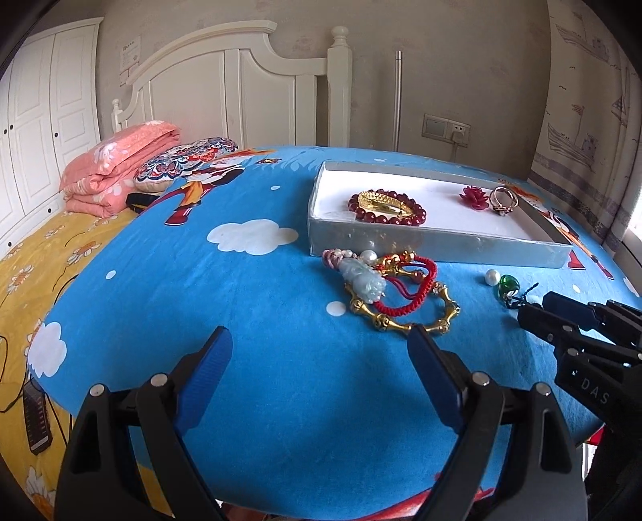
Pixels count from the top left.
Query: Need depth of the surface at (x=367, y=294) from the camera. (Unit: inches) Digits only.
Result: 5.8
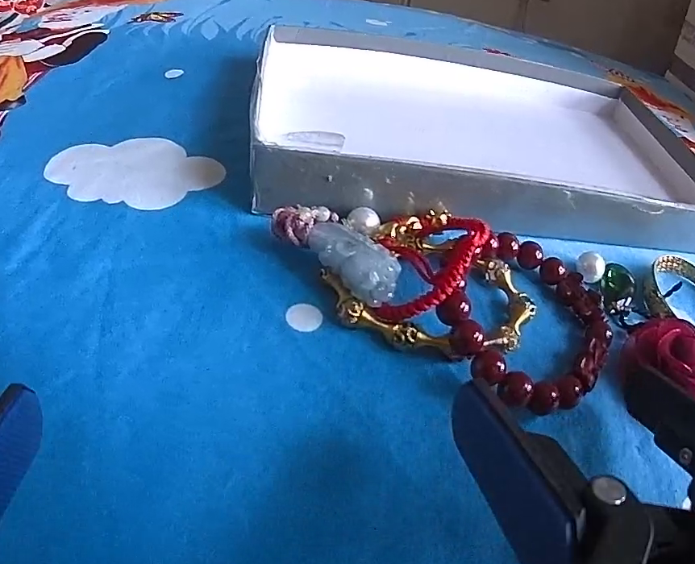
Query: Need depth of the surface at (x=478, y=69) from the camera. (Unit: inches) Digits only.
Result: 13.2
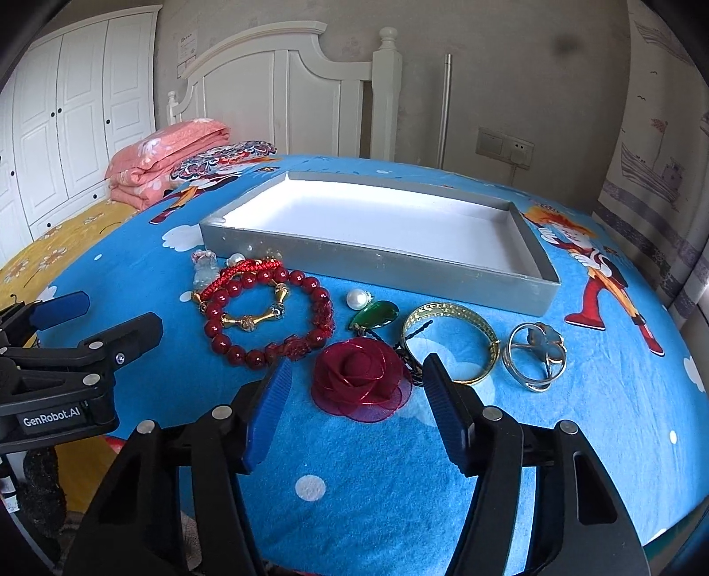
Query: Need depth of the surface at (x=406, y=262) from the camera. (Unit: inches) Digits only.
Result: 7.0
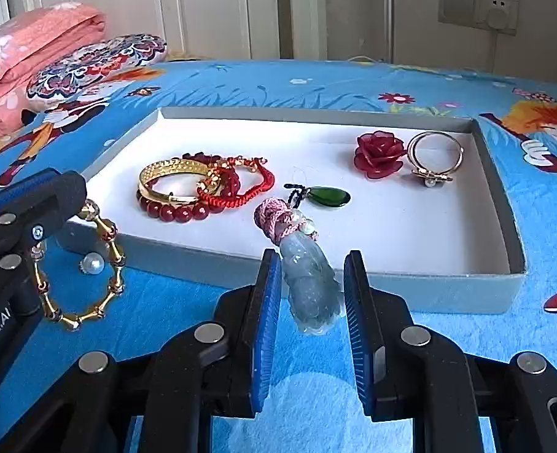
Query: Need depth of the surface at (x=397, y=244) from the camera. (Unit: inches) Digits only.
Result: 8.8
